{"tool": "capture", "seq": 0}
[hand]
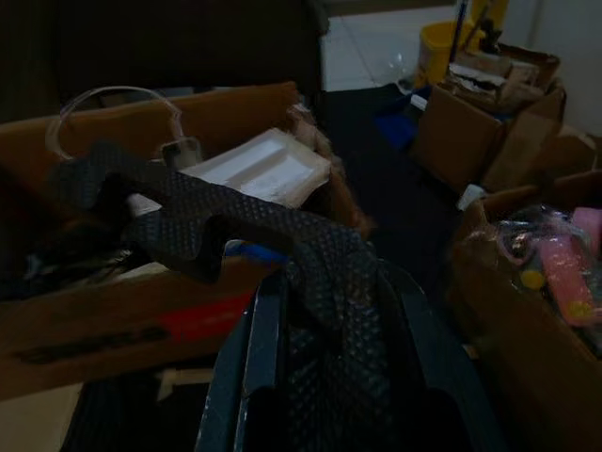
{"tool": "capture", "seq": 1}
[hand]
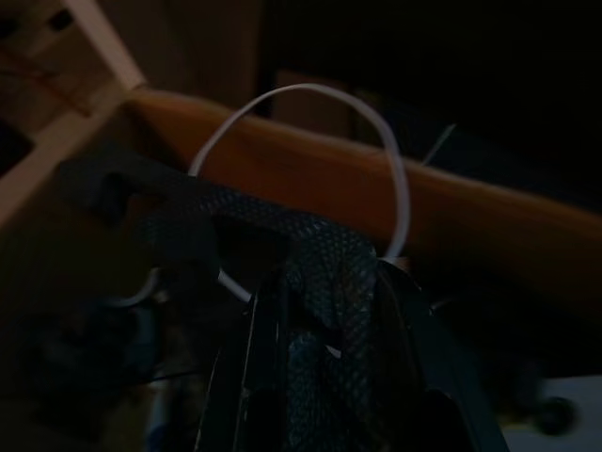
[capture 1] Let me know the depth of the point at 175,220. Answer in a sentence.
The point at 175,220 sits 11.1 cm from the camera.
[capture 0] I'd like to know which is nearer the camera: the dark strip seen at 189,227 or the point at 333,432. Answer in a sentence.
Of the dark strip seen at 189,227 and the point at 333,432, the camera is closer to the point at 333,432.
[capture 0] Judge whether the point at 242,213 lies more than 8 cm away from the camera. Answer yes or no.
Yes
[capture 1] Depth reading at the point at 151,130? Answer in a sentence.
From the lens, the point at 151,130 is about 35.9 cm away.
